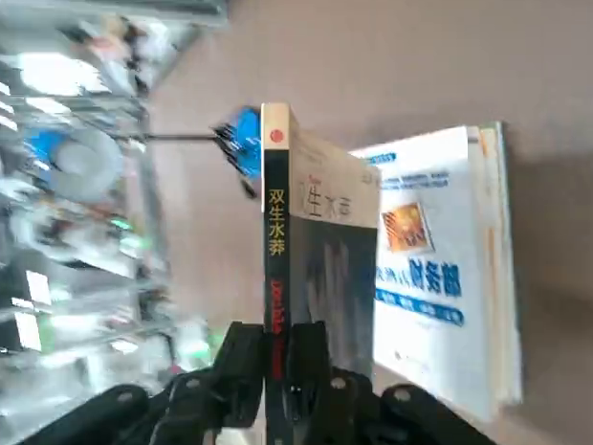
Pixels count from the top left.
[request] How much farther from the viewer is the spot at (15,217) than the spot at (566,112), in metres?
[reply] 2.58
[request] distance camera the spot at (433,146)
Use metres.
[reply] 0.30
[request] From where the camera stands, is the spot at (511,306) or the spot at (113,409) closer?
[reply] spot at (113,409)
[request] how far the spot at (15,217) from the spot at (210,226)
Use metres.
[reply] 2.56
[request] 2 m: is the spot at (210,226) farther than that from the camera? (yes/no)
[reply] no
